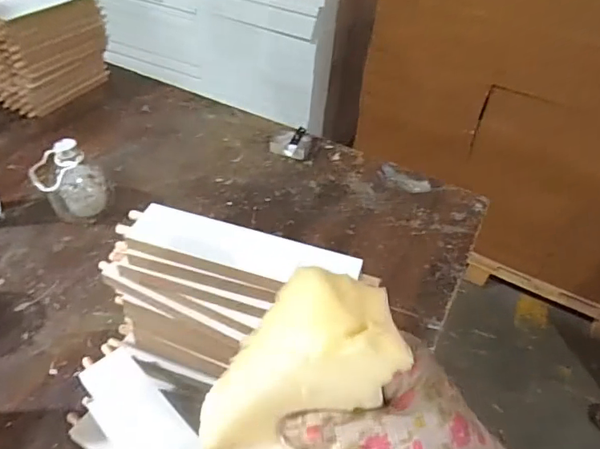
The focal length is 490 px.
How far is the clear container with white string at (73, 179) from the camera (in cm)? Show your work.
Edges: (45, 151), (98, 215)
Real size ~ 12.4 cm
Size in pixels = sqrt((98 - 45)**2 + (215 - 151)**2) = 83 px
Distance from the camera = focal length * real size / size in pixels = 490 * 12.4 / 83 = 73.2 cm
